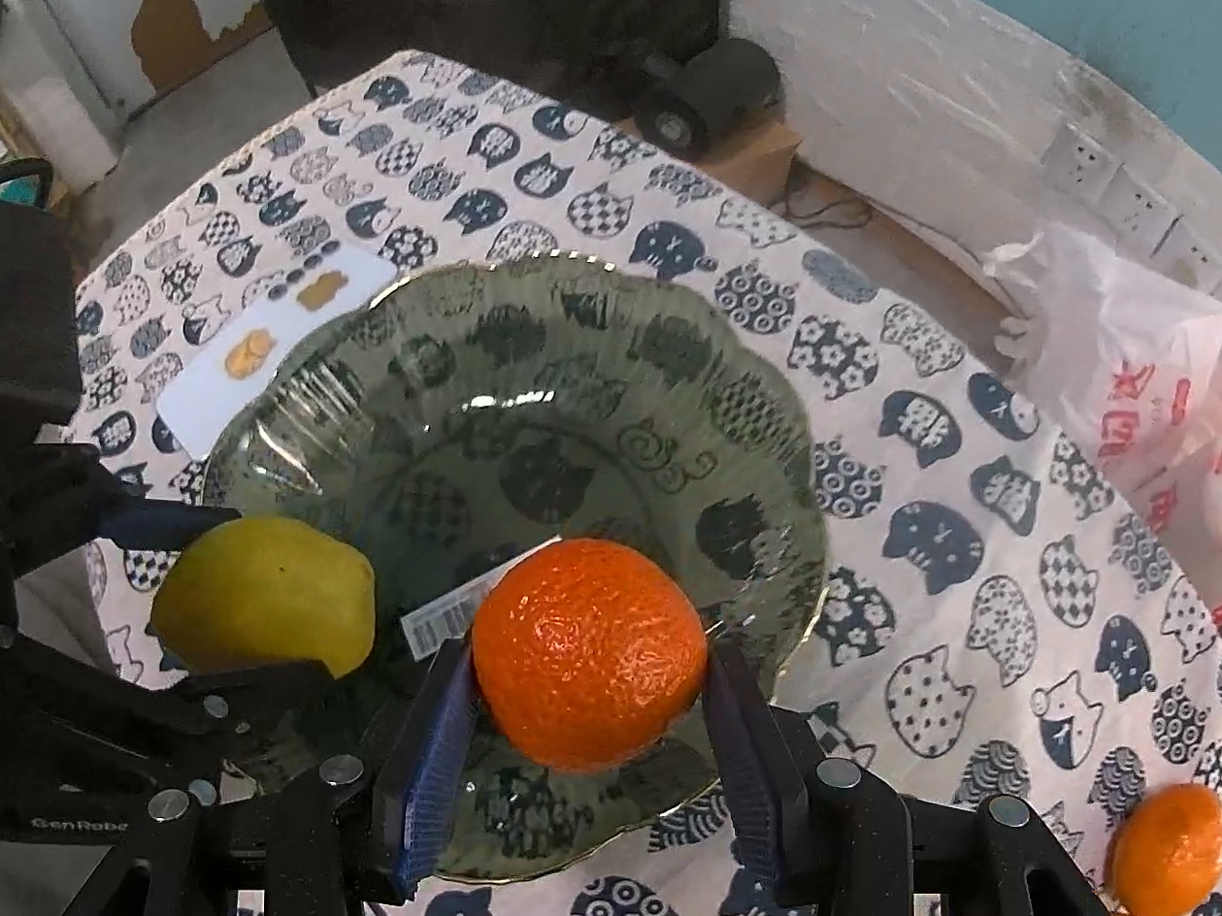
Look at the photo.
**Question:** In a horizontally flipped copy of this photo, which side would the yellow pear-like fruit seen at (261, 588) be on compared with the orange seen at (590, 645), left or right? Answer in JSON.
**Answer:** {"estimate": "right"}

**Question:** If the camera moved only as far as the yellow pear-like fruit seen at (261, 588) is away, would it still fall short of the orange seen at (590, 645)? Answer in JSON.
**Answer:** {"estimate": "no"}

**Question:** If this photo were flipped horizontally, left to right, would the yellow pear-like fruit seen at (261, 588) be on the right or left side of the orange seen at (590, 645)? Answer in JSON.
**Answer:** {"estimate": "right"}

